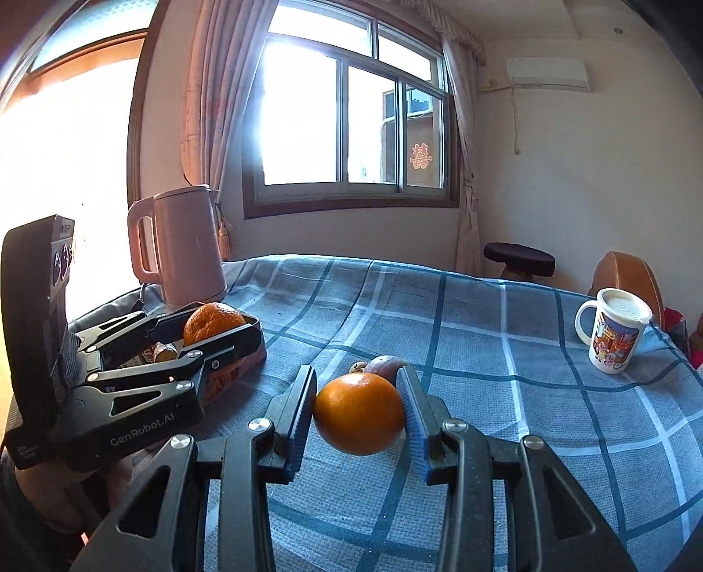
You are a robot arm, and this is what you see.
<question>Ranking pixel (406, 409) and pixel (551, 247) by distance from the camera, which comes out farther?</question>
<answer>pixel (551, 247)</answer>
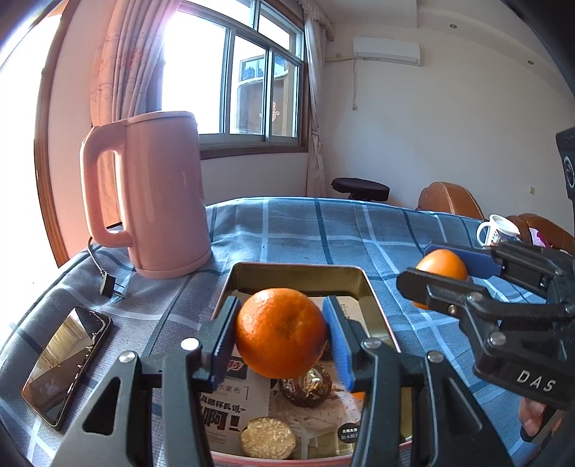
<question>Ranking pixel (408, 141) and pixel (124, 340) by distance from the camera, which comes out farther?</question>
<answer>pixel (408, 141)</answer>
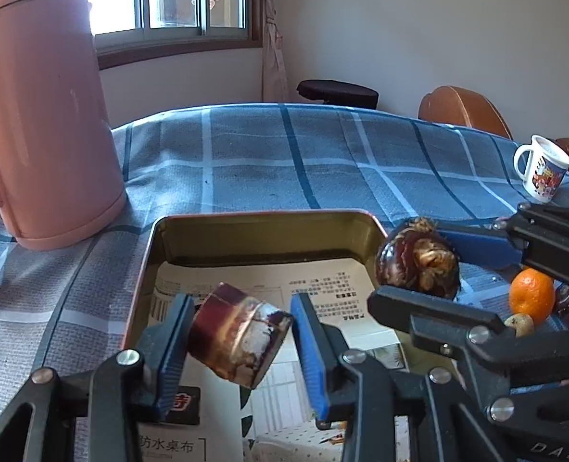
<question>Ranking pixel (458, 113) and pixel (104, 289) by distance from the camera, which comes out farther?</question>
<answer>pixel (458, 113)</answer>
